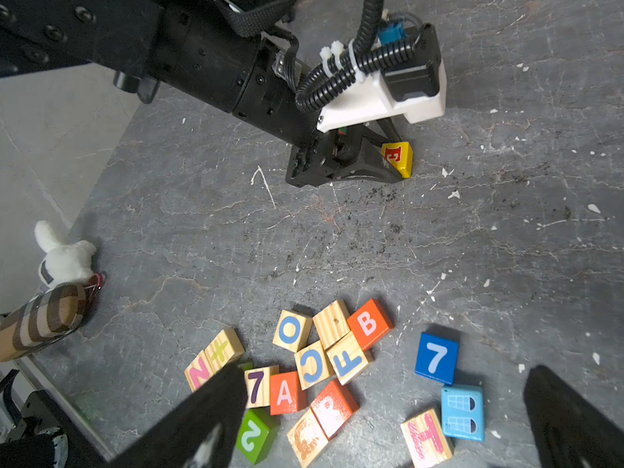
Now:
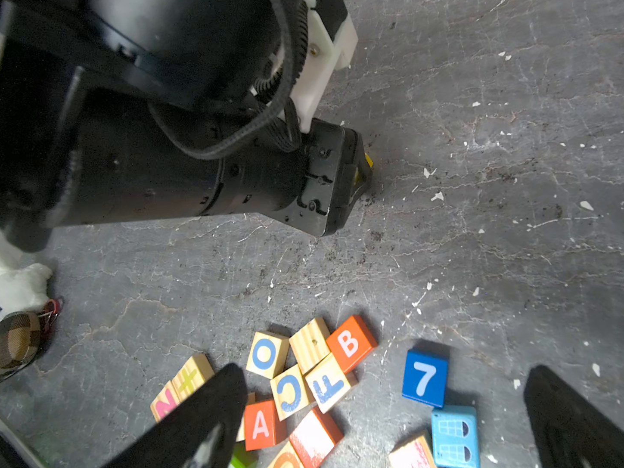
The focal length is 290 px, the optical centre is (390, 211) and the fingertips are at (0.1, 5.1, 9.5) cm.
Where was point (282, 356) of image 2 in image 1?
[306, 333]
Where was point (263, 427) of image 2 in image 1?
[286, 394]
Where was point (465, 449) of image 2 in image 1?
[471, 422]
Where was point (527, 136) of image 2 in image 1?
[540, 142]
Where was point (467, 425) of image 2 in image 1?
[474, 400]
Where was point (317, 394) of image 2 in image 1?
[337, 368]
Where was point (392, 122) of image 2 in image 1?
[414, 125]
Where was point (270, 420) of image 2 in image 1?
[293, 389]
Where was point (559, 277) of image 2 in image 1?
[565, 273]
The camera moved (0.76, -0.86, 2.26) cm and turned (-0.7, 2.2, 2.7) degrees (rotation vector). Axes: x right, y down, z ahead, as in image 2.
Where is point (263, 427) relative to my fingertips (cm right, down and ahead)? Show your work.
Match in image 1: (286, 394)
Lens distortion: small
With the camera's turn undone = (286, 394) rotated by (0.7, -2.2, -2.7) degrees = (283, 397)
Disparity in y = 397 - 427 = -30 px
Pixels from centre = 397 - 211 = 186 px
Depth = (focal length · move down - pixels from centre · move ahead) / disparity = (290 · (-0.86) - 186 · 2.26) / (-30) = (-249.4 - 420.36) / (-30) = -669.76 / (-30) = 22.3 cm
Right of the camera ≈ -9.7 cm
Down from the camera ≈ 15.5 cm
From the fingertips = (right, down, depth) - fingertips = (-9.7, 15.5, 22.3) - (0.1, 5.1, 9.5) = (-9.8, 10.4, 12.8) cm
Between the fingers? no
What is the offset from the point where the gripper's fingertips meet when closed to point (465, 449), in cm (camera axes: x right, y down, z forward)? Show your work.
Match in image 1: (471, 422)
Lens distortion: small
With the camera's turn undone = (471, 422) rotated by (0.7, -2.2, -2.7) degrees = (468, 411)
Disparity in y = 411 - 449 = -38 px
Pixels from centre = 411 - 211 = 200 px
Depth = (focal length · move down - pixels from centre · move ahead) / disparity = (290 · (-0.86) - 200 · 2.26) / (-38) = (-249.4 - 452) / (-38) = -701.4 / (-38) = 18.5 cm
Right of the camera ≈ 4.8 cm
Down from the camera ≈ 14.2 cm
From the fingertips = (right, down, depth) - fingertips = (4.8, 14.2, 18.5) - (0.1, 5.1, 9.5) = (4.7, 9.1, 9.0) cm
Between the fingers? no
